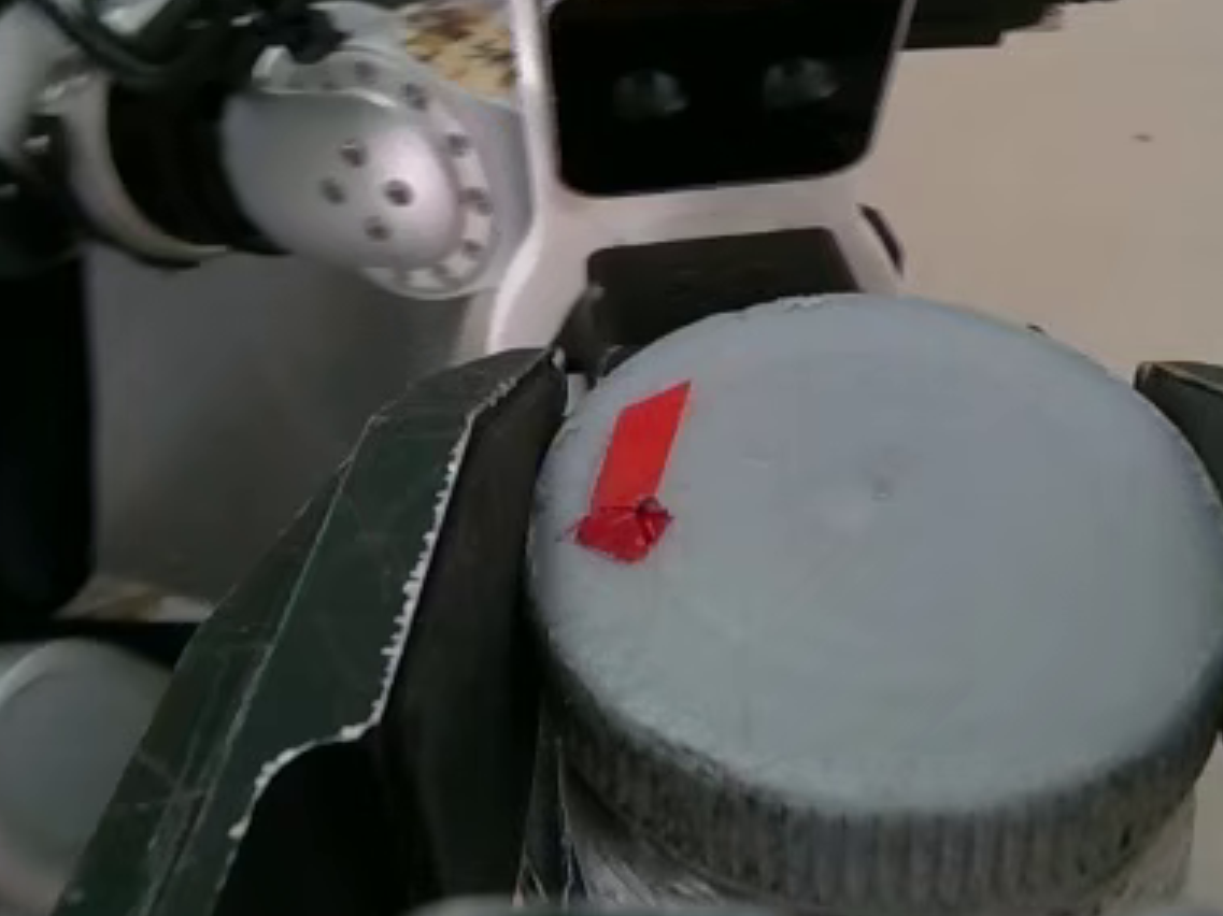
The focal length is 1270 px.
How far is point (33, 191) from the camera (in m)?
0.299
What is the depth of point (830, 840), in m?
0.067
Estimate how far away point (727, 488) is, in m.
0.085
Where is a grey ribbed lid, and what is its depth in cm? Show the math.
Pixel: (879, 630)
Opposite edges: (527, 553), (1221, 718)
Size in the image = sqrt((1221 - 527)**2 + (718 - 553)**2) = 713 px
Actual size ~ 4.3 cm
Distance = focal length * actual size / size in the image = 1270 * 4.3 / 713 = 7.7 cm
